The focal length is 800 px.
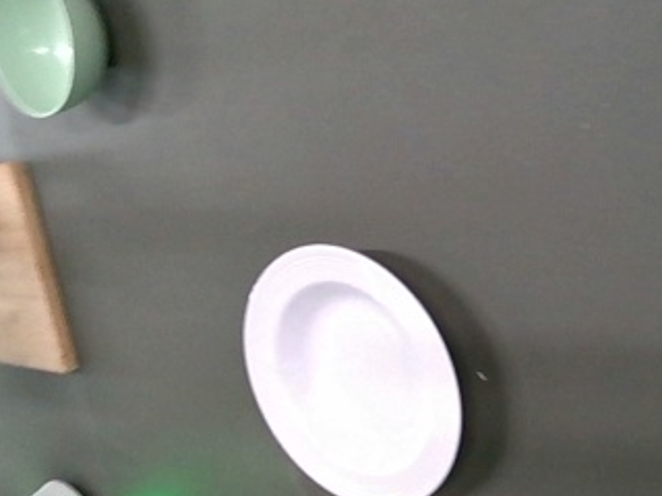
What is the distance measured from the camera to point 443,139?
21.88 inches

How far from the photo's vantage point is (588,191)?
0.489 metres

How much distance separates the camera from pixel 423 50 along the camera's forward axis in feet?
1.809

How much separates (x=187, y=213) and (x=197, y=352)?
0.462 feet

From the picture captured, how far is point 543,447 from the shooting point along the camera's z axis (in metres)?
0.556

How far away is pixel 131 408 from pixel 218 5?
1.530 ft

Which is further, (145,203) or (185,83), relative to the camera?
(145,203)

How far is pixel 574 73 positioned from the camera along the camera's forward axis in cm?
47.9

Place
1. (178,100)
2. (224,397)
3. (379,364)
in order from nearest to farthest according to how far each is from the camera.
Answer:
(379,364) < (178,100) < (224,397)

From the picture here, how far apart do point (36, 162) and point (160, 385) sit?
273 millimetres

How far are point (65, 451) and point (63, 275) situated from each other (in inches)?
10.11

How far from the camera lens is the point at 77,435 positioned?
40.21 inches

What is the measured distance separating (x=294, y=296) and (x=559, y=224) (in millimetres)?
236

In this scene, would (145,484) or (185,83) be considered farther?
(145,484)

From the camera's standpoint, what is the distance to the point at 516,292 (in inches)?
21.38

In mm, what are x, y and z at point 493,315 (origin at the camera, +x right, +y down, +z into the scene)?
(116, 48, 561)

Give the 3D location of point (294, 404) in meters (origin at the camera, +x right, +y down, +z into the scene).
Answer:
(-0.030, 0.135, 0.693)

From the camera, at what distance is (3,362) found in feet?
3.622

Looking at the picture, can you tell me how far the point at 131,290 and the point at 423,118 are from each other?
1.387 feet

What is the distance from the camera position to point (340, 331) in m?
0.655

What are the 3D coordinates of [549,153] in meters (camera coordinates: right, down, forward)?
(0.139, -0.060, 0.502)

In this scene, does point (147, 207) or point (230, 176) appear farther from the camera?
point (147, 207)

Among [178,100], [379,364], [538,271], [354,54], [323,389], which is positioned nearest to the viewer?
[538,271]
